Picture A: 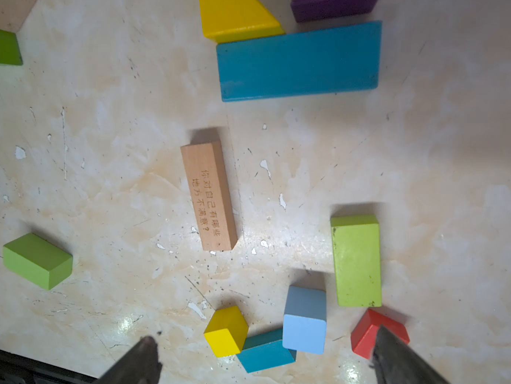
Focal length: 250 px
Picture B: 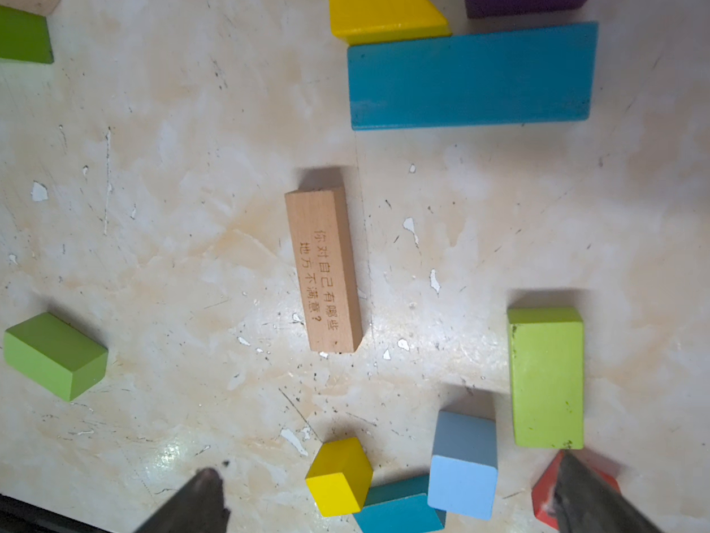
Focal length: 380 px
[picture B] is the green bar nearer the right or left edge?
right
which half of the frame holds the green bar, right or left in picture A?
right
